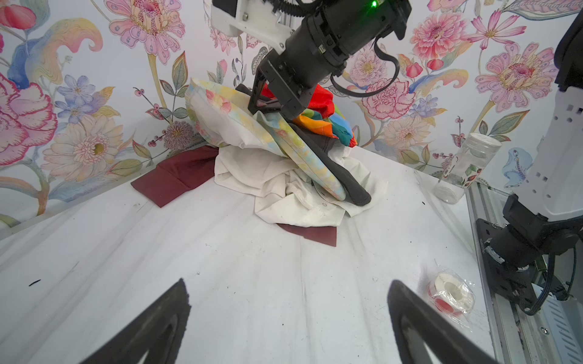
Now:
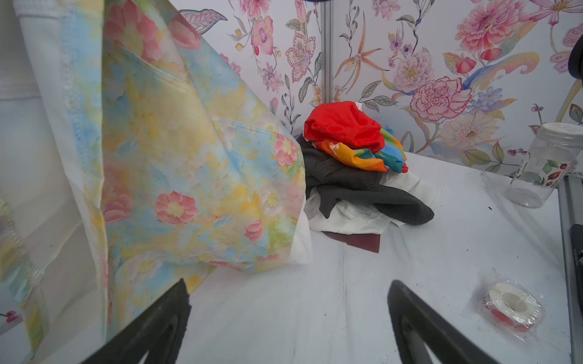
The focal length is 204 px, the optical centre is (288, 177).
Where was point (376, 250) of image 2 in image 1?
[334, 244]
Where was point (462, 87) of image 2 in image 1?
[408, 91]
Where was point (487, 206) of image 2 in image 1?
[421, 201]
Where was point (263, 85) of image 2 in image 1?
[211, 39]
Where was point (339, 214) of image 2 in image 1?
[296, 204]
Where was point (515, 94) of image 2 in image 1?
[446, 105]
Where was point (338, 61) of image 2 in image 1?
hidden
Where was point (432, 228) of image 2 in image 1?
[380, 219]
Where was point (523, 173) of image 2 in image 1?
[449, 174]
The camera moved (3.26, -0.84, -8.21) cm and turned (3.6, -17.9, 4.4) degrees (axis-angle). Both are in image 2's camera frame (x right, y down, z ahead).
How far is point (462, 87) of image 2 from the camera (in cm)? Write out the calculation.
In image 1: (408, 91)
Lens distortion: small, but non-square pixels can throw off triangulation
Depth by eye ≈ 61.0 cm
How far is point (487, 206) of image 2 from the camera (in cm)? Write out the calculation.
In image 1: (421, 201)
Lens distortion: small
With the camera's turn undone = (421, 201) rotated by (-3.6, 17.9, -4.4) degrees = (545, 208)
Shift in x = 545 − 487 = 58 px
Pixels from centre = 545 − 288 = 257 px
Depth = (focal length × move right − pixels from centre × move ahead) / shift = (204 × 3.26 − 257 × (-8.21)) / 58 = (665.04 − (-2109.97)) / 58 = 2775.01 / 58 = 47.8 cm
